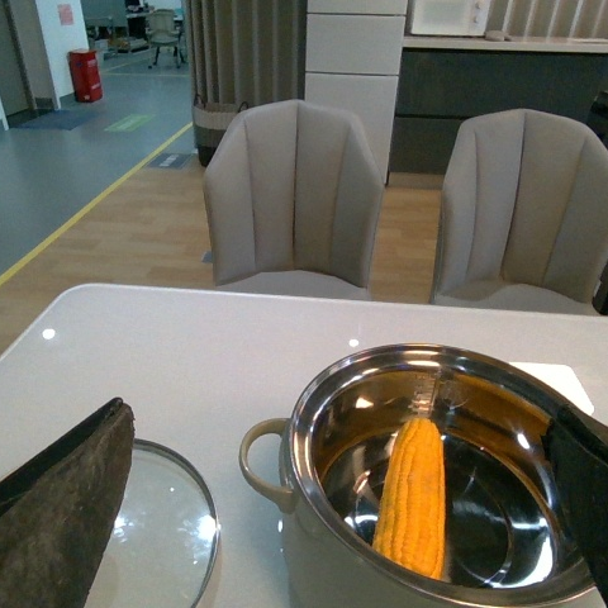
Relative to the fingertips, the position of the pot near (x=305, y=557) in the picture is lower.
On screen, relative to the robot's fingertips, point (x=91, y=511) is lower.
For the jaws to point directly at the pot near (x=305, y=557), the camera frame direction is down.
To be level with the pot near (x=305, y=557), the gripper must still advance 13.8 centimeters.
